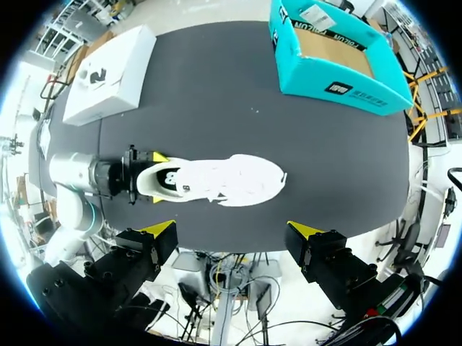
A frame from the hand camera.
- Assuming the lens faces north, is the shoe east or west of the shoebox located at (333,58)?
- west
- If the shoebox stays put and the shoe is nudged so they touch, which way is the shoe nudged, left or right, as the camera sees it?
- right
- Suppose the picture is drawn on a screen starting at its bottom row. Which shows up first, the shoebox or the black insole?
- the black insole
